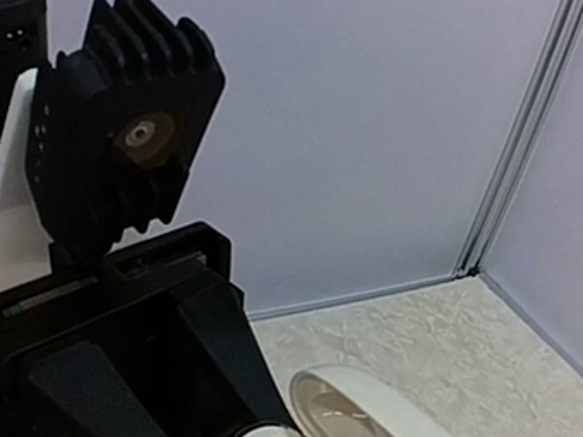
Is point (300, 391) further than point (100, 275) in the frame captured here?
No

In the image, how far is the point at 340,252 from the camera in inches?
31.30

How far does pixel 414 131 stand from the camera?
0.730 m

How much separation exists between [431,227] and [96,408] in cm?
77.5

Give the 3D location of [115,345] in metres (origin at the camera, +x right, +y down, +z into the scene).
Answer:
(-0.049, 0.035, 0.154)

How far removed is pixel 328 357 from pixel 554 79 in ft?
1.632

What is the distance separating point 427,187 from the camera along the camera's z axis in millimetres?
805

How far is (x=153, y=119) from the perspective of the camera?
0.375 ft

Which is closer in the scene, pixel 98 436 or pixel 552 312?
pixel 98 436

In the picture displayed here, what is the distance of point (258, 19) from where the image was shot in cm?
55.2

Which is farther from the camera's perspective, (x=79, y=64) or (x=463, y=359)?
(x=463, y=359)

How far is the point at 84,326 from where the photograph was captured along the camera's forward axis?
0.476 ft

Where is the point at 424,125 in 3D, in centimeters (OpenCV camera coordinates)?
(17.0, -11.9, 73.2)

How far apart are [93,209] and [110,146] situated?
18 millimetres

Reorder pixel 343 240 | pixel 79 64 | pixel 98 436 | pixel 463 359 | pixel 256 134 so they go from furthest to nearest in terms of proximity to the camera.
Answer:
pixel 343 240, pixel 463 359, pixel 256 134, pixel 98 436, pixel 79 64

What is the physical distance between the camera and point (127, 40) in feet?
0.336

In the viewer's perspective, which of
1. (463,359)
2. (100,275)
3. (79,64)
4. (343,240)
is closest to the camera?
(79,64)

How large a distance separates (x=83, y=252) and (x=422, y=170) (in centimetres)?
68.1

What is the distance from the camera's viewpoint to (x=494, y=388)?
2.235 feet

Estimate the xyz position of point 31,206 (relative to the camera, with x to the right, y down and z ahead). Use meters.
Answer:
(-0.068, -0.002, 0.142)

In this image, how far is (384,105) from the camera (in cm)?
68.5

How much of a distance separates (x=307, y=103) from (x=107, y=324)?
515 millimetres

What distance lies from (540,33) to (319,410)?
756 mm
